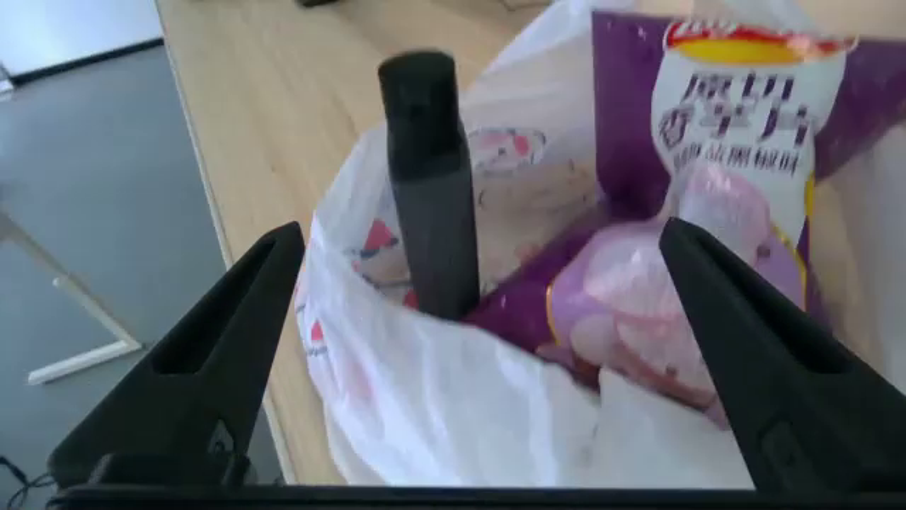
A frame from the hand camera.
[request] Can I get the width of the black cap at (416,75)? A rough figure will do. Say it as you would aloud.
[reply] One inch
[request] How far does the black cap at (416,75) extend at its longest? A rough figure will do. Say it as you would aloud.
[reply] Two inches
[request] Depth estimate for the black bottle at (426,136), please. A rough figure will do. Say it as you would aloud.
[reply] Seven inches
